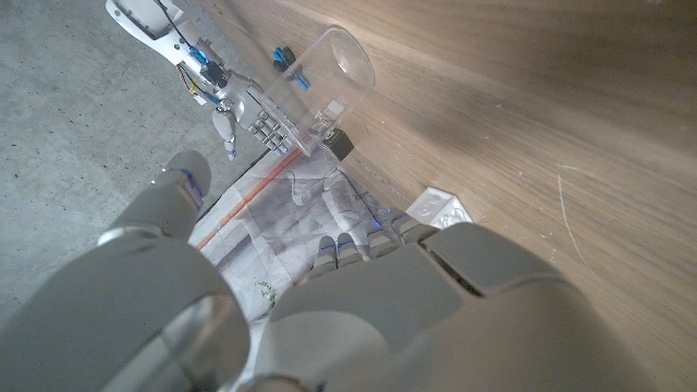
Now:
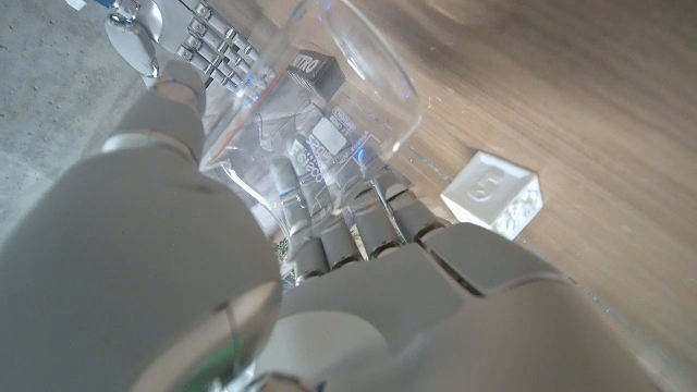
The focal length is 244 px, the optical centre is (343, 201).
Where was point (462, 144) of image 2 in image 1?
[419, 182]
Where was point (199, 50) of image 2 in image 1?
[262, 128]
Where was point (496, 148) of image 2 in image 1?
[435, 183]
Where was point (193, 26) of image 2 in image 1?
[260, 114]
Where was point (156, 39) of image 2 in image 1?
[238, 121]
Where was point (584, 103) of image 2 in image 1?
[439, 142]
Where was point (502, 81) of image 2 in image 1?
[412, 135]
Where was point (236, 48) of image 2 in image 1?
[284, 127]
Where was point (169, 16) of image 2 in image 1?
[248, 108]
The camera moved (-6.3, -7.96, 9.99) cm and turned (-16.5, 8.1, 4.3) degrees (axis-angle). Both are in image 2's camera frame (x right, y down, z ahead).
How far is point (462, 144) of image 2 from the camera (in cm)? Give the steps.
Match in image 1: (419, 182)
Lens distortion: small
With the camera's turn undone = (419, 182) rotated by (16.5, -8.1, -4.3) degrees = (382, 105)
Shift in x = 382 - 462 = -80 px
Pixels from centre = 382 - 343 = 39 px
Depth = (focal length * move right - pixels from centre * move ahead) / shift = (244 * (-6.3) - 39 * 9.99) / (-80) = (-1537.2 - 389.61) / (-80) = -1926.81 / (-80) = 24.1 cm
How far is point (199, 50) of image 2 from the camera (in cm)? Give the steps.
Match in image 1: (262, 128)
Lens distortion: small, but non-square pixels can throw off triangulation
Estimated depth: about 37.1 cm
